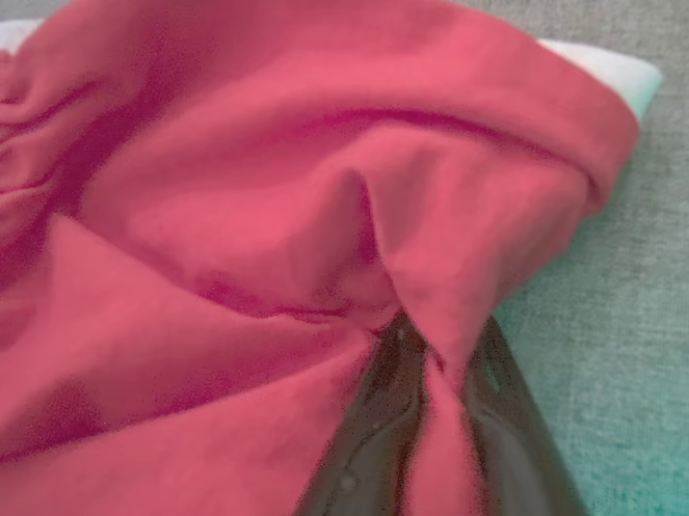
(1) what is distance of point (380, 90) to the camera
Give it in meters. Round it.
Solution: 0.09 m
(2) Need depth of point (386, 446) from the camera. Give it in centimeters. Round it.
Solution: 7 cm
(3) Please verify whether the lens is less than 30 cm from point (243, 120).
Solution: Yes
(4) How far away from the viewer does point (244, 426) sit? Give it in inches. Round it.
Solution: 3 in
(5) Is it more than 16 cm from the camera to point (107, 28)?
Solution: No
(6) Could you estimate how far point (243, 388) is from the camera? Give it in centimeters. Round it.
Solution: 10 cm
